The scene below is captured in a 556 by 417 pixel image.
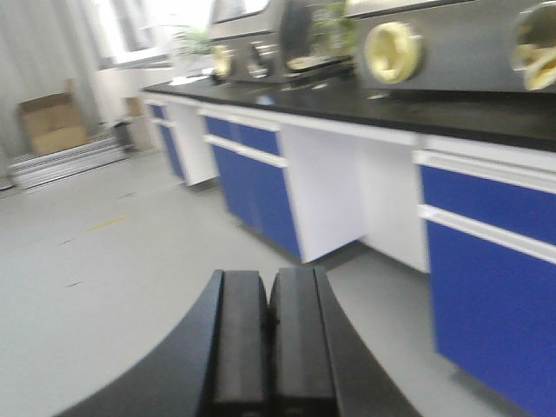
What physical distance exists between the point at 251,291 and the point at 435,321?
1146mm

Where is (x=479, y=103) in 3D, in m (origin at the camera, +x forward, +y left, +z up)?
(0.968, -0.475, 0.190)

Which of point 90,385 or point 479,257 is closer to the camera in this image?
point 479,257

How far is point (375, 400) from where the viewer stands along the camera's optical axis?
7.0cm

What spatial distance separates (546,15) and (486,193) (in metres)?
0.337

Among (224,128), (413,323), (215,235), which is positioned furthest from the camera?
(215,235)

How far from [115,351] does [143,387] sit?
66.65 inches

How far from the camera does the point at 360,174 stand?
1.719m

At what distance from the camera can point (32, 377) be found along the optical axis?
5.035ft

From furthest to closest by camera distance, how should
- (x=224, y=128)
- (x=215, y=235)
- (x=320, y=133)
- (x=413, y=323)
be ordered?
(x=215, y=235) > (x=224, y=128) > (x=320, y=133) > (x=413, y=323)

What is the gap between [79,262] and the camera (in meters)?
2.331

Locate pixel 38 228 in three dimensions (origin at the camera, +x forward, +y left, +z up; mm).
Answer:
(2962, 1573, -277)

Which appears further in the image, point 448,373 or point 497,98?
point 448,373

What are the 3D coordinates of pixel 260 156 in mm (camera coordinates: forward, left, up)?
(1744, 32, 130)

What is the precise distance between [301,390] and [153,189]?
3.314m

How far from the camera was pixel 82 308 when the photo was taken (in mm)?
1890

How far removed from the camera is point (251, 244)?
2127 mm

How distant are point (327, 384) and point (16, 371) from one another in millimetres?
1886

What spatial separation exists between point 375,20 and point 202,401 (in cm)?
118.6

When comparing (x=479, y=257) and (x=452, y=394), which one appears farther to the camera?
(x=452, y=394)

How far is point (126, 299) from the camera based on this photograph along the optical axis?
6.200 feet

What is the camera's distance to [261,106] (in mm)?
1549

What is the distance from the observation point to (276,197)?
5.742 feet
